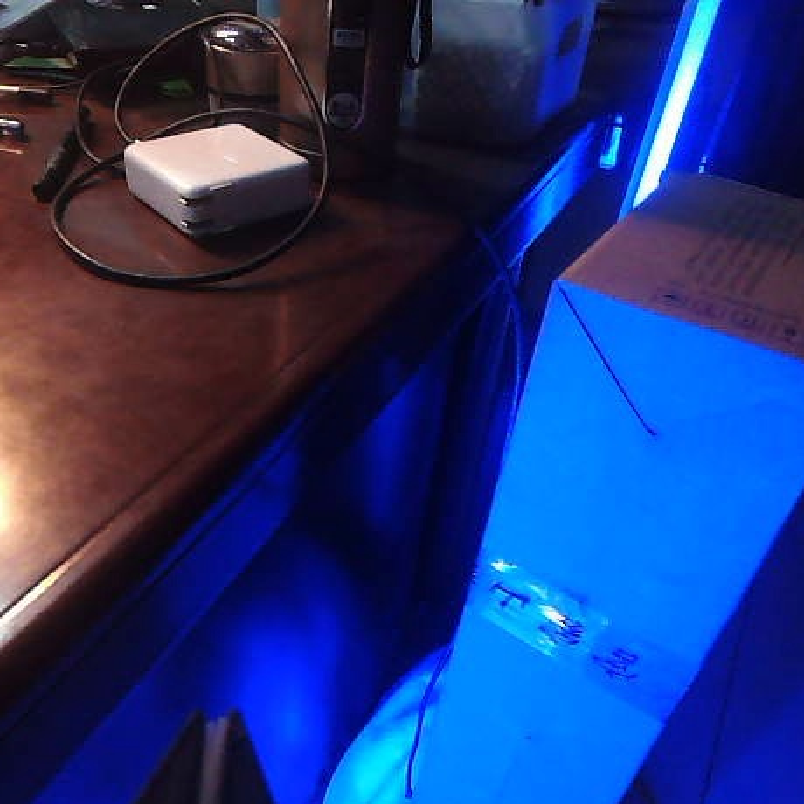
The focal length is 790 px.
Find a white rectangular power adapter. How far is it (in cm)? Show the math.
Location: (219, 179)
Opposite edges: (136, 195), (306, 162)
Size in pixels = √((306 − 136)² + (195 − 162)²) = 173 px
Physical size ≈ 9.6 cm
Depth = focal length × physical size / size in pixels = 790 × 9.6 / 173 = 43.8 cm
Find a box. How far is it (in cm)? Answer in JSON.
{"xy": [677, 420], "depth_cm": 32.1}
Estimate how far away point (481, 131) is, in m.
0.53
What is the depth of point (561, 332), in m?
0.33
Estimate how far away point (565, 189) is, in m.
0.57
